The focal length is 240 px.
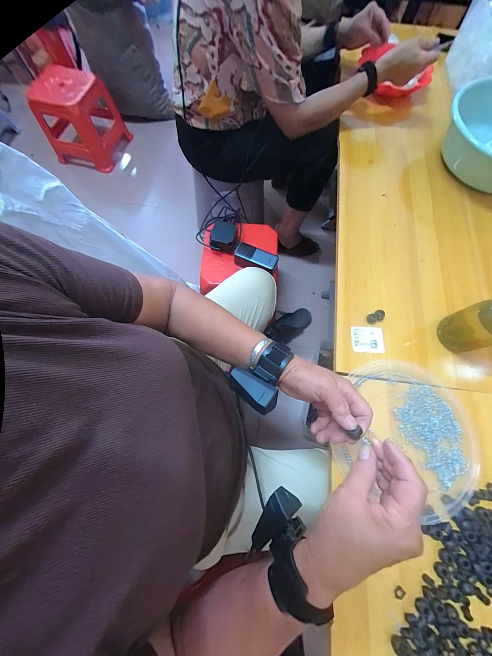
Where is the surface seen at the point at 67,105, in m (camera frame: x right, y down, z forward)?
(-0.664, -0.827, 0.897)

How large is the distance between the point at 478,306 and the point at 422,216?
269 millimetres

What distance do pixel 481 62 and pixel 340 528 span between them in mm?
1061

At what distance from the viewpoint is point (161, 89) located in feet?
3.755

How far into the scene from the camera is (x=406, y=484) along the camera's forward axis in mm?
210

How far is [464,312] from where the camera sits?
413 mm

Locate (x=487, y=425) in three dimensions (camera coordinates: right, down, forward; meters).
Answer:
(0.411, 0.166, 0.411)

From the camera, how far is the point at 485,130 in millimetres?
633

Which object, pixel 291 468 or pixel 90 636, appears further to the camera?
pixel 291 468

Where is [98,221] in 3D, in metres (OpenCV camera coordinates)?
(-0.267, -0.193, 0.438)

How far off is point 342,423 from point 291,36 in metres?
0.770

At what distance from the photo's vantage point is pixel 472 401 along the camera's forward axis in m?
0.424

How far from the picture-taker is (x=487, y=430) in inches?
16.04

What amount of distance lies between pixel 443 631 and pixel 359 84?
3.321ft

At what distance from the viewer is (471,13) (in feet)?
2.149

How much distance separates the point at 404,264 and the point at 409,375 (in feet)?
0.803

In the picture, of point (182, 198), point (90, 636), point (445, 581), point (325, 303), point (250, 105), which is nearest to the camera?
point (90, 636)

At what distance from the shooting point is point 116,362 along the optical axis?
0.215m

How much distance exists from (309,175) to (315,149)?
0.083 metres

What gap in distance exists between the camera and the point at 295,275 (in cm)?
106.0

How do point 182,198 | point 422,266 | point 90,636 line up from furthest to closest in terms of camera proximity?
1. point 182,198
2. point 422,266
3. point 90,636

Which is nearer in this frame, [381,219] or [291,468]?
[291,468]

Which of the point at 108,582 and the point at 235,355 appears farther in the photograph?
the point at 235,355
